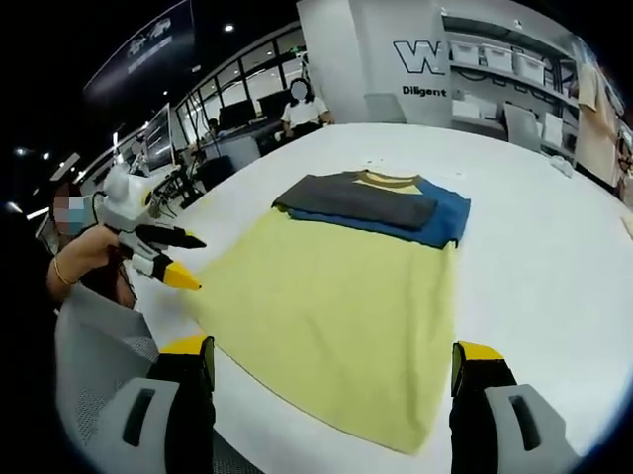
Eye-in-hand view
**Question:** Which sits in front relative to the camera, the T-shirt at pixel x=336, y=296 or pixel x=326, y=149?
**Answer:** The T-shirt at pixel x=336, y=296, by the look of it.

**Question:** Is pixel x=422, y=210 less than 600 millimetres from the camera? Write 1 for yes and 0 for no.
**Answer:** 1

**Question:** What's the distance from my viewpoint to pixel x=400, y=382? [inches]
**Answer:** Its depth is about 5.7 inches.

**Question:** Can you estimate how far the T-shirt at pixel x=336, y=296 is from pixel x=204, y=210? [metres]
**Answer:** Approximately 0.468 metres.

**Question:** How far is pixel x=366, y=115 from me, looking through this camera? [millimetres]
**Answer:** Estimated at 2088 millimetres.

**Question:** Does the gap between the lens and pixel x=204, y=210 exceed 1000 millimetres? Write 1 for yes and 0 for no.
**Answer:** 0

